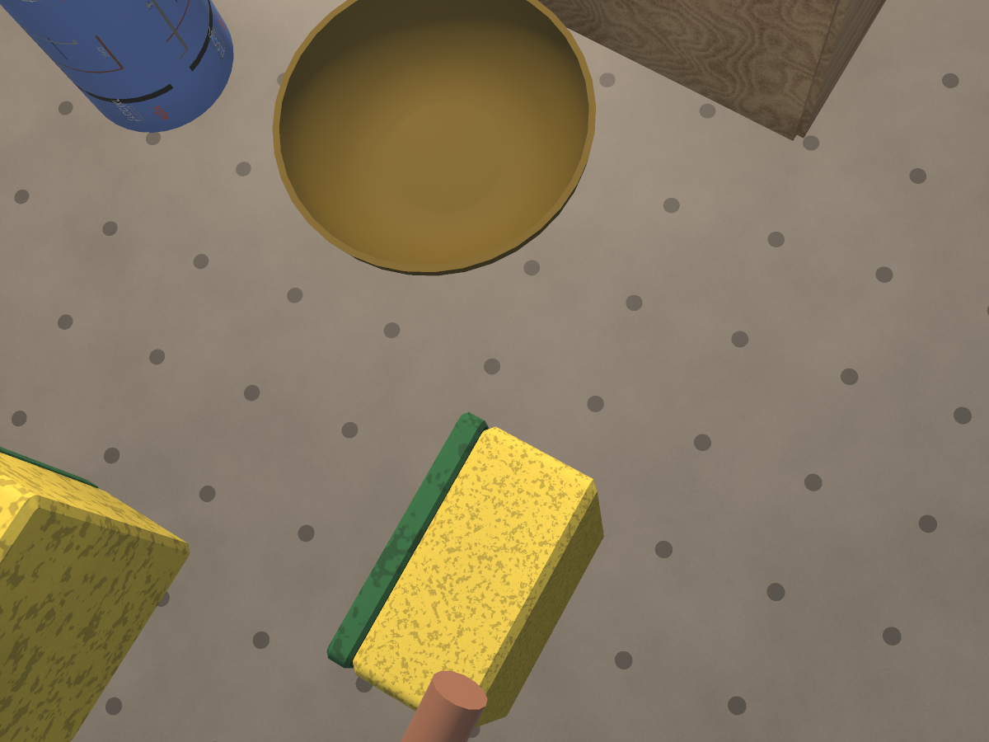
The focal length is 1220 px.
- How much distance separates the camera from the sponge near x=474, y=570? Measure in mm. A rough figure will do.
- Somewhere near 263 millimetres.
- What's the z-distance of the bowl near x=434, y=129 from the camera? Measure in mm. A rough figure will do.
- It's roughly 570 millimetres from the lens.
- am i right that point x=531, y=179 is further from camera than point x=458, y=704
Reply YES or NO.
- YES.
- Give the depth of point x=493, y=697 relative to the camera. Measure in mm. A rough figure will do.
- The camera is 277 millimetres from point x=493, y=697.
